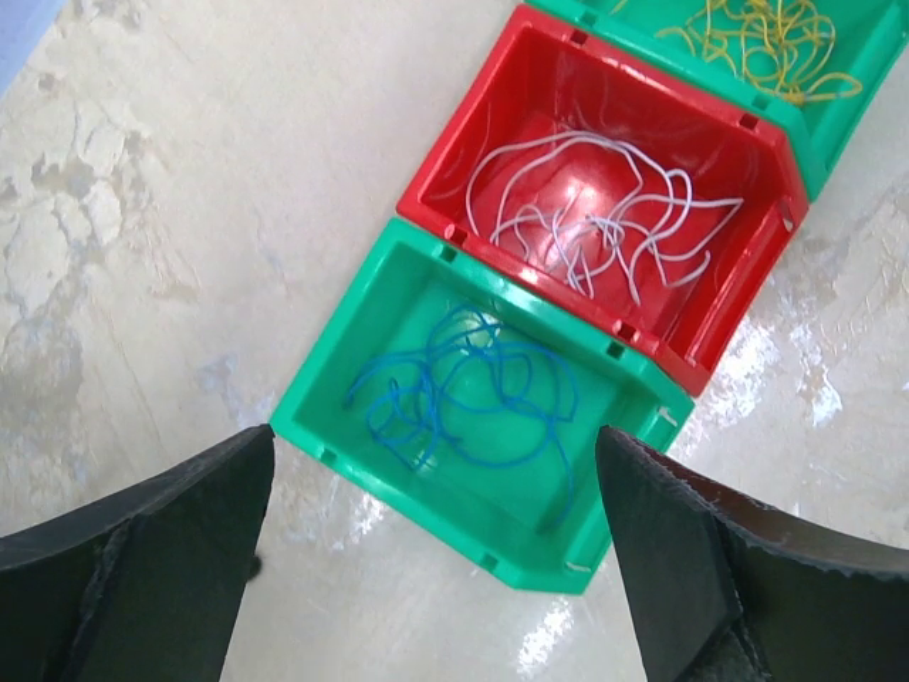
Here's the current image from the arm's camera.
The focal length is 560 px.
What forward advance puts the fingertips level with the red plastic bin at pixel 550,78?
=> 8.8 inches
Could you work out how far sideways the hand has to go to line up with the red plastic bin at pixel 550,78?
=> 2.2 inches right
